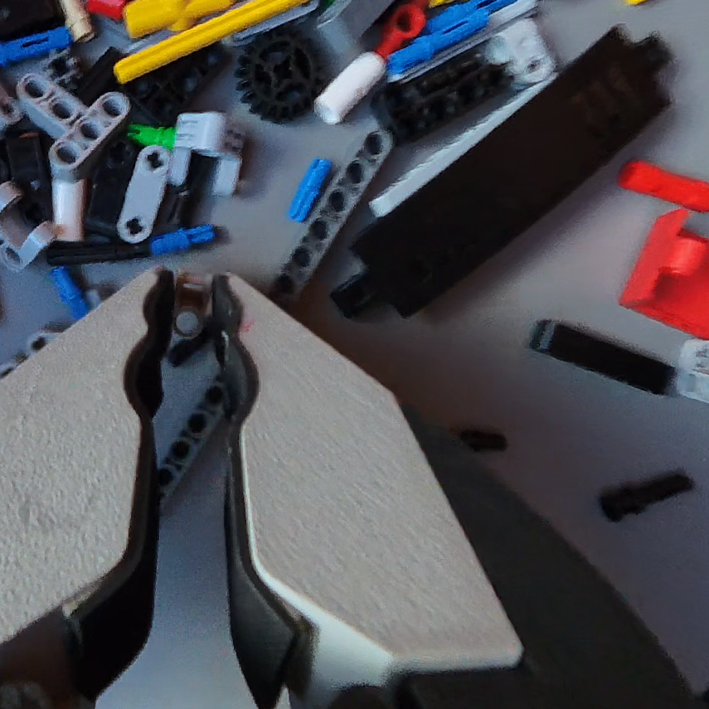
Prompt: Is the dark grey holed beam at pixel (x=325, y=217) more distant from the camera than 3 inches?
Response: yes

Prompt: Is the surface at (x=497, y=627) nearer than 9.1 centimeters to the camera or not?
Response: yes

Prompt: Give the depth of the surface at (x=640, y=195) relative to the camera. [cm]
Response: The surface at (x=640, y=195) sits about 19.9 centimeters away.

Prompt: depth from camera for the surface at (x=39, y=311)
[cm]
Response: Maybe 15.1 centimeters.

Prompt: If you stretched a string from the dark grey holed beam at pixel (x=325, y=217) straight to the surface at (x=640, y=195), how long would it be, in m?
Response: approx 0.087 meters

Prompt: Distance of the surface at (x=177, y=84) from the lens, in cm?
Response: I'd say 15.4 centimeters.

